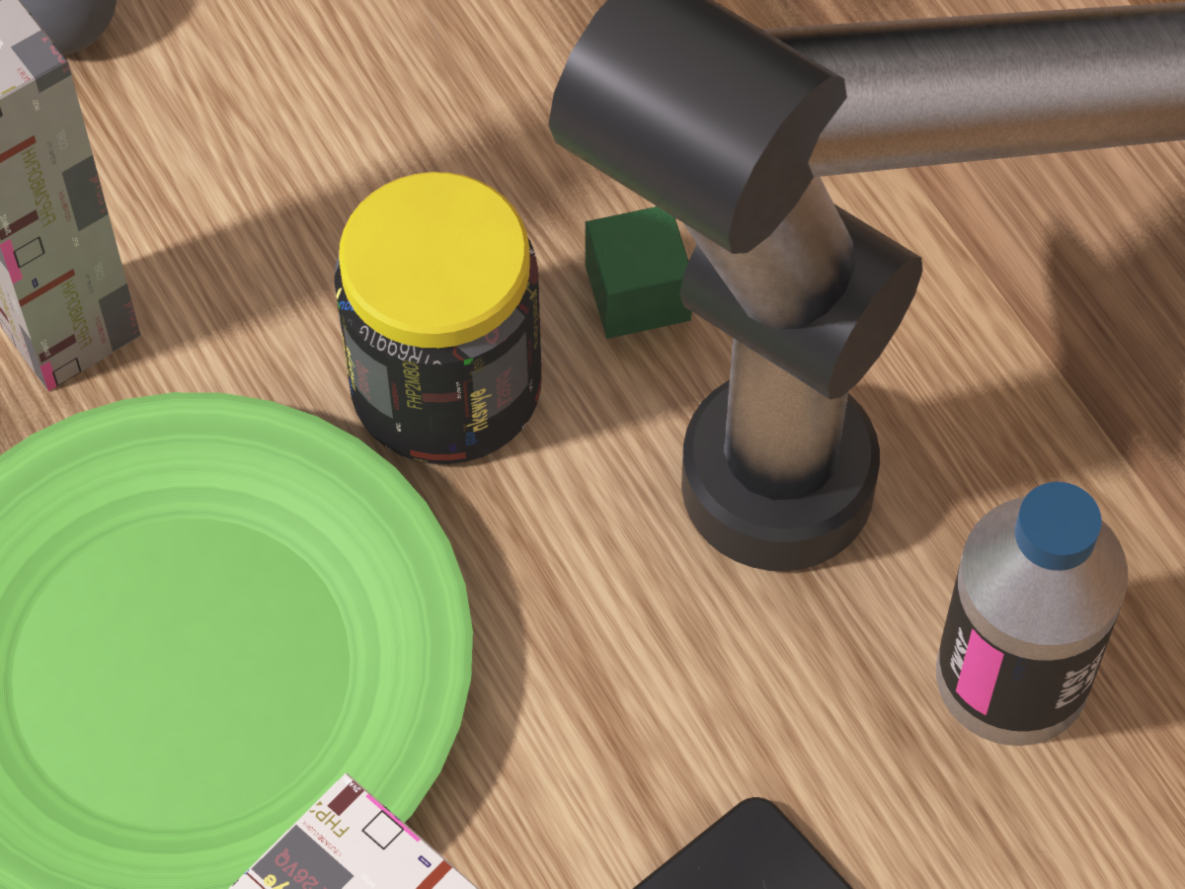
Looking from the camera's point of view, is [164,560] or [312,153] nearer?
[164,560]

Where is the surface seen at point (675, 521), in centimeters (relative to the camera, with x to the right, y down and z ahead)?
(3.5, 3.2, 124.7)

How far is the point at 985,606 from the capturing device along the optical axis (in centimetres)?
111.7

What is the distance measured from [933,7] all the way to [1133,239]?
0.14 m

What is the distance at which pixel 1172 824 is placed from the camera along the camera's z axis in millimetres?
1183

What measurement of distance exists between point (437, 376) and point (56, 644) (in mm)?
192

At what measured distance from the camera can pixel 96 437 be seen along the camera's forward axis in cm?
124.6

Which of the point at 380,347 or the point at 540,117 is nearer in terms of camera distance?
the point at 380,347

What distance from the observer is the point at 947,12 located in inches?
47.81

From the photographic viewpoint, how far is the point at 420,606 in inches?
47.71

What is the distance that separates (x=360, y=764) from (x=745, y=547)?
17.9cm

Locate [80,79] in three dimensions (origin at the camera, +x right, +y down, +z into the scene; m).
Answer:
(-0.232, -0.165, 1.353)

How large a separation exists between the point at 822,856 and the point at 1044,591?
5.82 inches

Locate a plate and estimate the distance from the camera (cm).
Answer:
(211, 639), 121.7 cm

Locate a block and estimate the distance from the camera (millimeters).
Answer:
(636, 271), 1260 millimeters

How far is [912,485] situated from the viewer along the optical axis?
1.25m

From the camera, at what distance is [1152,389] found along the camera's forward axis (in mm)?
1203

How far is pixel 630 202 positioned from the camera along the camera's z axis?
1.32 m

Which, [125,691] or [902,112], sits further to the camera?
[125,691]
